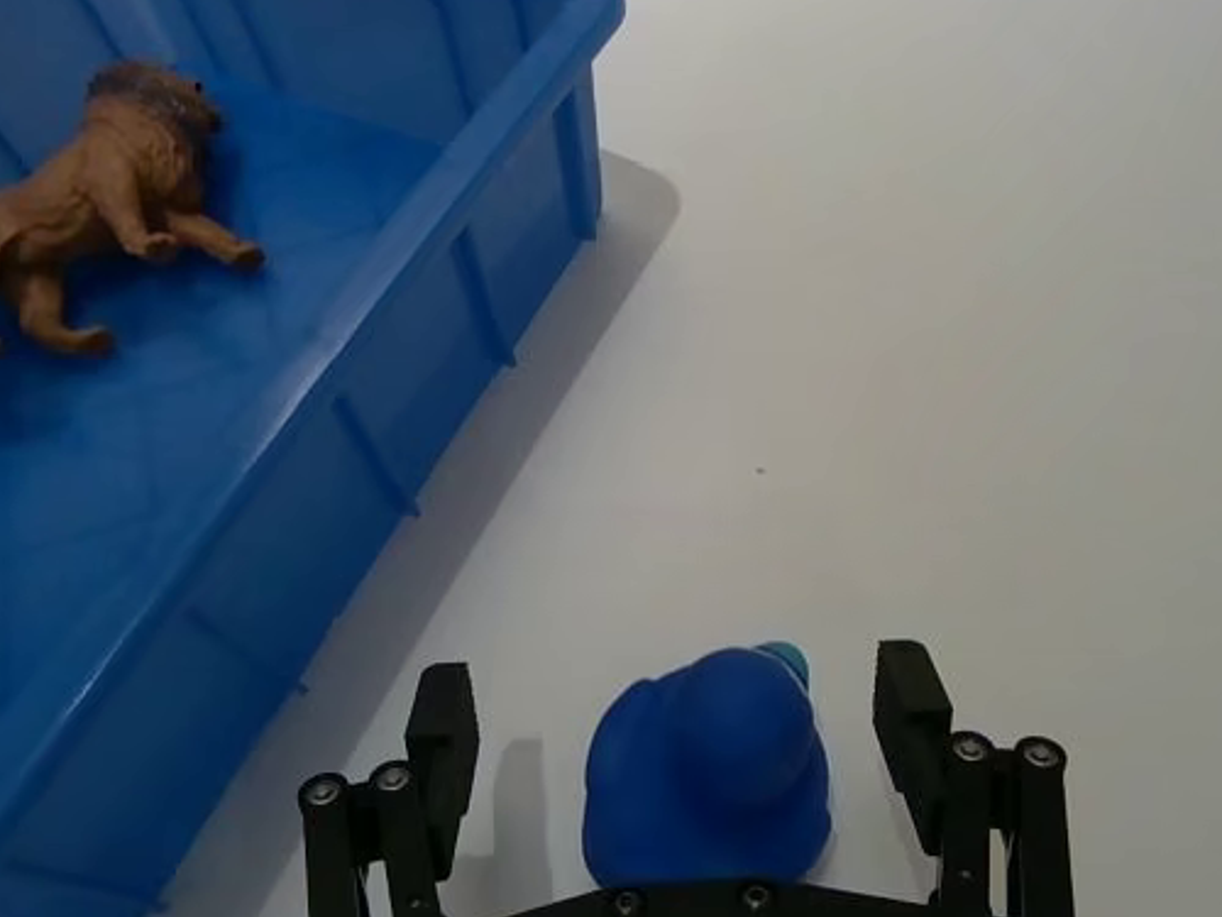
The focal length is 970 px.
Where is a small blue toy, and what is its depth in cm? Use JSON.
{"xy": [707, 776], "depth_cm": 15.9}
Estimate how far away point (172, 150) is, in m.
0.253
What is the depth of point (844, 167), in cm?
28.6
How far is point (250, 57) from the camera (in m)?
0.294
